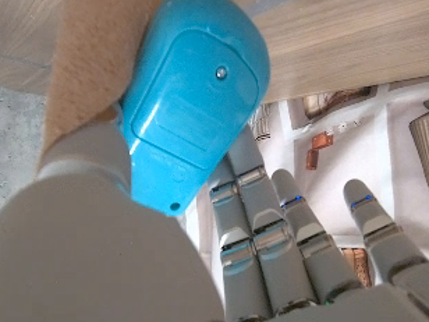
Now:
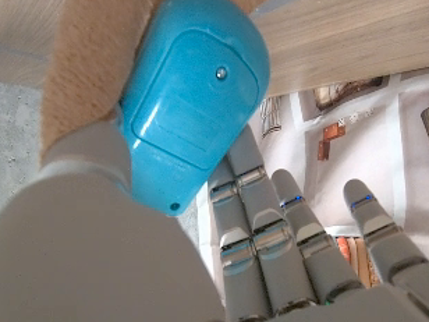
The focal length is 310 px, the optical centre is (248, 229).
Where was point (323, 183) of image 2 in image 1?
[311, 192]
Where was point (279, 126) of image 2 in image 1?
[267, 134]
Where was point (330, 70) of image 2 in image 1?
[319, 78]
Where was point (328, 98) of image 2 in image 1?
[316, 106]
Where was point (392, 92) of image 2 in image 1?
[380, 102]
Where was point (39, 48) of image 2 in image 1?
[17, 50]
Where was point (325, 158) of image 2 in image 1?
[313, 167]
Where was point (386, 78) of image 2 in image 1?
[374, 88]
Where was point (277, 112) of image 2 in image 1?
[266, 120]
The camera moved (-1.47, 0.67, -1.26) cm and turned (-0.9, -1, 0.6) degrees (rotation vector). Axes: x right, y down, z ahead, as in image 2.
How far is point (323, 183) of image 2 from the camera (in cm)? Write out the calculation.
Match in image 1: (311, 192)
Lens distortion: small
Without the rotation = (311, 192) rotated by (0.9, 1, -0.6) degrees = (316, 186)
Shift in x = 316 − 323 = -7 px, too small to triangulate
Estimated depth ≈ 55.7 cm
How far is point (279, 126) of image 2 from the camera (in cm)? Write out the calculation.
Match in image 1: (267, 134)
Lens distortion: small, but non-square pixels can throw off triangulation
Estimated depth ≈ 63.3 cm
